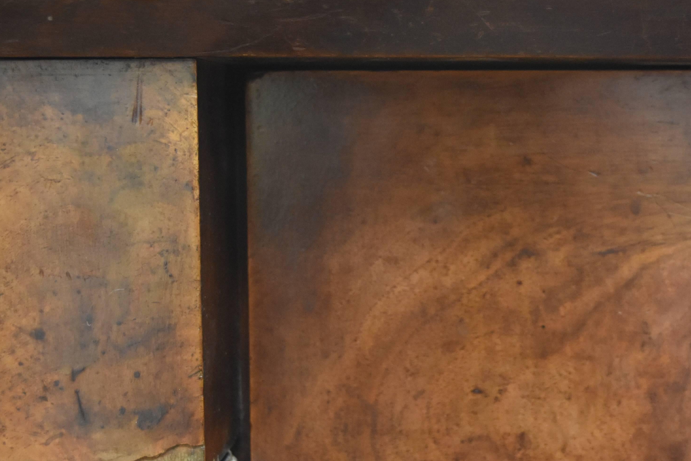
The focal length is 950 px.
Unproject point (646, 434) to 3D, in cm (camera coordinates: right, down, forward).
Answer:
(11, 7, 33)

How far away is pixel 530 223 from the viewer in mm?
340

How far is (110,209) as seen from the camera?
1.07 ft

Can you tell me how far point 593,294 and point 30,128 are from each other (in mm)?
200

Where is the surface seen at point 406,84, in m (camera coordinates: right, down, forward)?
(0.02, -0.05, 0.35)

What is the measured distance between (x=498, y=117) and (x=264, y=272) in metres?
0.10

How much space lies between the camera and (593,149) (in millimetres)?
339

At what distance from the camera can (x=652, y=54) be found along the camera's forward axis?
0.32 meters

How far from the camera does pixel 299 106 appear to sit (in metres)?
0.36

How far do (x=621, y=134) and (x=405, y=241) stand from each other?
0.29ft

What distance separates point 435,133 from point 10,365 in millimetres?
165

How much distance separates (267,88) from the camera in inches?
14.1

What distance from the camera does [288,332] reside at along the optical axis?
1.15ft

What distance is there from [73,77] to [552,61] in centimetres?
16

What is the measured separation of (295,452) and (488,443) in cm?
7

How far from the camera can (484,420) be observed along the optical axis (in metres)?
0.34

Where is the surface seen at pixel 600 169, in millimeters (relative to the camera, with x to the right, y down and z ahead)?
(93, -22, 338)

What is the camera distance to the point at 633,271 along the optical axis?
1.10 feet
